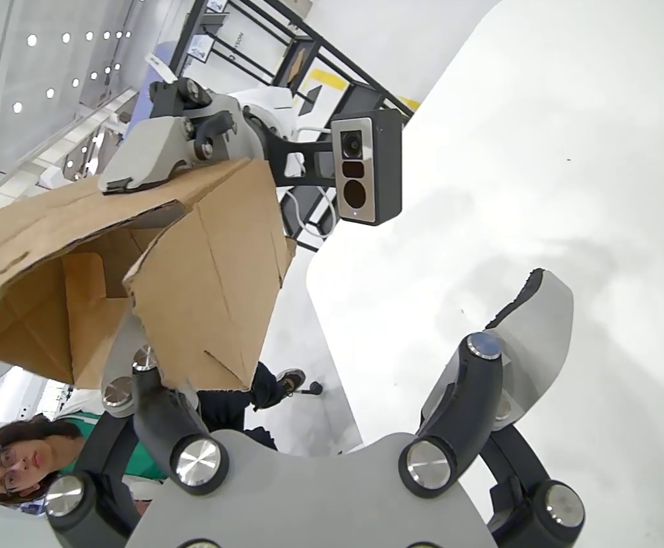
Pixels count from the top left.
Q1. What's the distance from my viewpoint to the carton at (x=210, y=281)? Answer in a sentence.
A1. The carton at (x=210, y=281) lies at roughly 4.3 inches from the camera.

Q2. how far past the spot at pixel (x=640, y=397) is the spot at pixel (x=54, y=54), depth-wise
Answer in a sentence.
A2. Seen from the camera, the spot at pixel (x=54, y=54) lies further off than the spot at pixel (x=640, y=397) by about 149.7 inches.

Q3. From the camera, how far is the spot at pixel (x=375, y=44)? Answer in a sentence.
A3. The z-distance from the camera to the spot at pixel (x=375, y=44) is 85.4 inches.

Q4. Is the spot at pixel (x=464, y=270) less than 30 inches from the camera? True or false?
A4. True.

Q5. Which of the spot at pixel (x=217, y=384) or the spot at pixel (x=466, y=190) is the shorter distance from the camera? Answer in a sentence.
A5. Of the spot at pixel (x=217, y=384) and the spot at pixel (x=466, y=190), nearest the camera position is the spot at pixel (x=217, y=384).

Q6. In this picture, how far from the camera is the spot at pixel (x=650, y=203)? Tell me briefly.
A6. The depth of the spot at pixel (x=650, y=203) is 9.5 inches.

